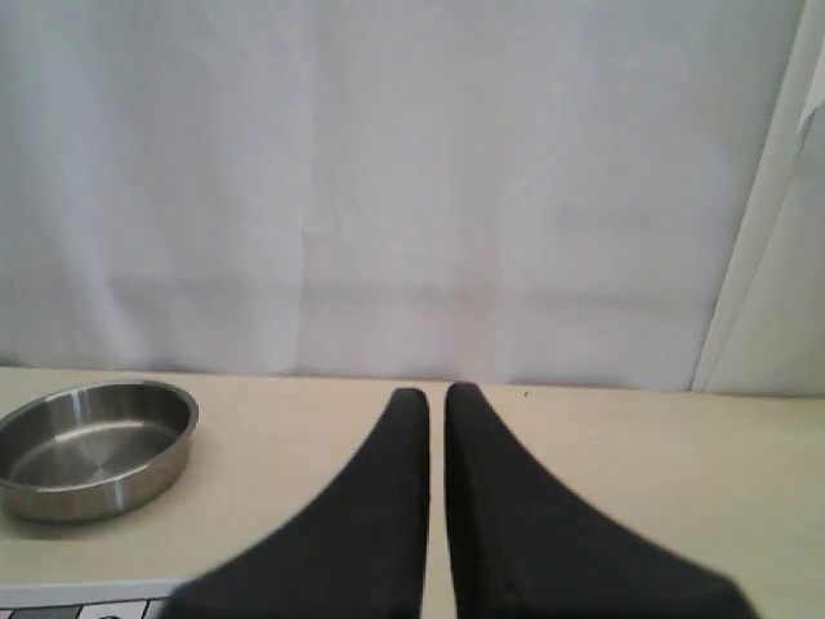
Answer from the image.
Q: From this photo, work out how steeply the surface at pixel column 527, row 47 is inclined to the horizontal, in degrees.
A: 88
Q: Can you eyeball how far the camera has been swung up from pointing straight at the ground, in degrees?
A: 68
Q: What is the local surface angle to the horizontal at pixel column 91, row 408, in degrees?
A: 71
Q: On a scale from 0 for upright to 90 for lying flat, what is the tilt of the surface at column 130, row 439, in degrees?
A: 86
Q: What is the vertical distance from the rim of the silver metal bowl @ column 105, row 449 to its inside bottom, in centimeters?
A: 4
